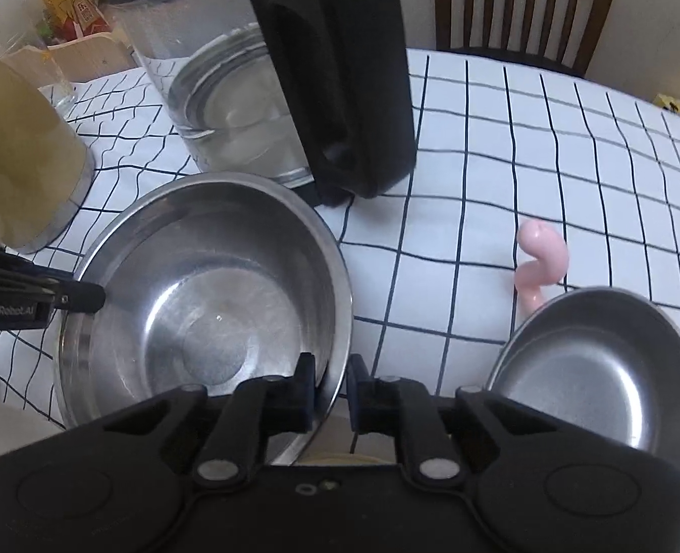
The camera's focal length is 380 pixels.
Of the two, point x=398, y=348 and point x=269, y=185, the farther is point x=398, y=348.
The Euclidean distance from point x=266, y=273 to point x=325, y=520 measures 16.3 cm.
Between point x=266, y=273 and point x=125, y=166, the lens is nearest to point x=266, y=273.
The real-world distance between point x=398, y=348 and point x=94, y=305 is approximately 18.2 cm.
The z-distance from the camera to point x=94, y=305 is 18.9 cm.
Of the two, point x=325, y=520 and point x=161, y=372, the farther is point x=161, y=372.
